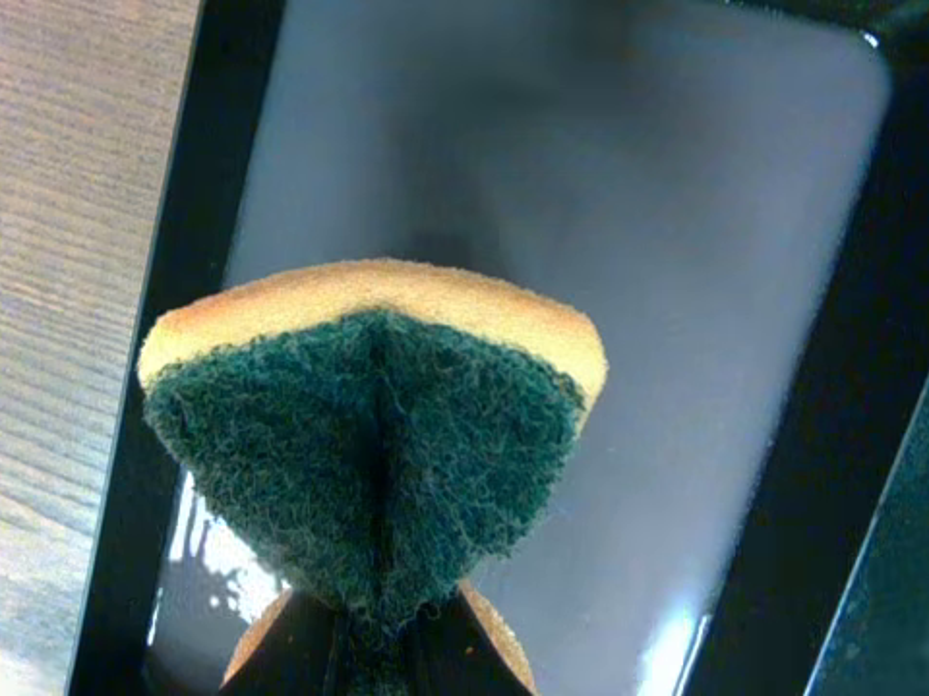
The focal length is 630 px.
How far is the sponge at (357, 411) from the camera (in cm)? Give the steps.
True size ≈ 4.3 cm
Edge pixels: (238, 531), (490, 280)
Size in the image = √((490 - 238)² + (531 - 280)²) = 356 px
Distance from the camera = focal length × true size / size in the image = 630 × 4.3 / 356 = 7.6 cm
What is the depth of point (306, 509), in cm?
7.4
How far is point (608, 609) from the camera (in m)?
0.200
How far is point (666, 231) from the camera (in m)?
0.183
